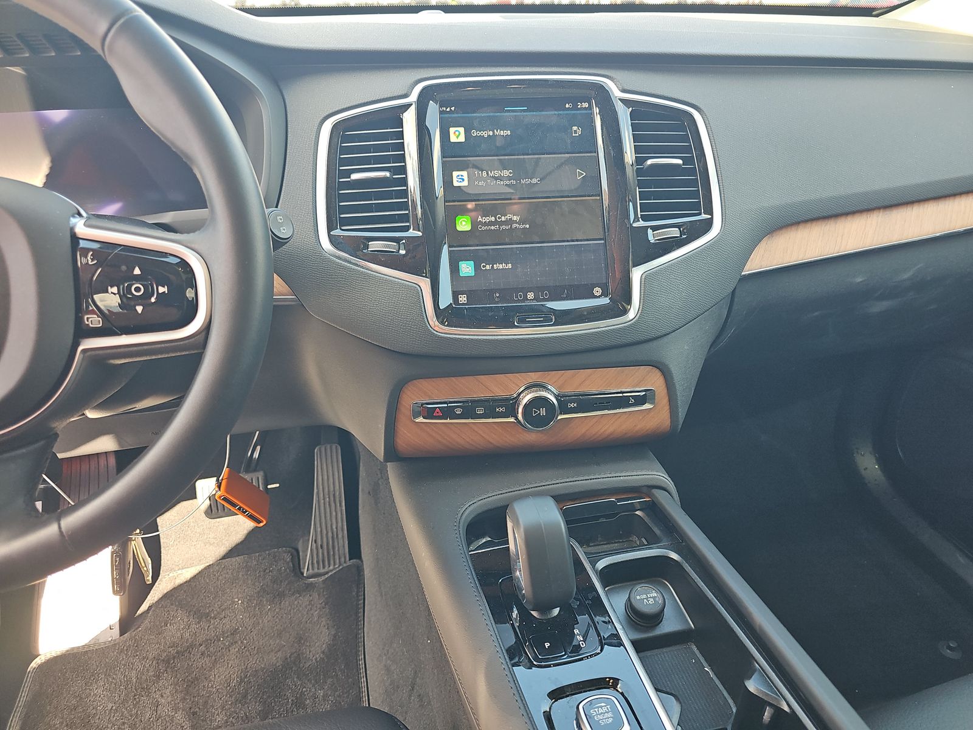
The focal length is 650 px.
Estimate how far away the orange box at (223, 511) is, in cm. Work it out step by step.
Endpoints: (196, 496), (265, 487)
Physical span ≈ 10.4 cm
Span in the image = √((265 − 196)² + (496 − 487)²) = 70 px
Depth = focal length × physical span / span in the image = 650 × 10.4 / 70 = 96.6 cm
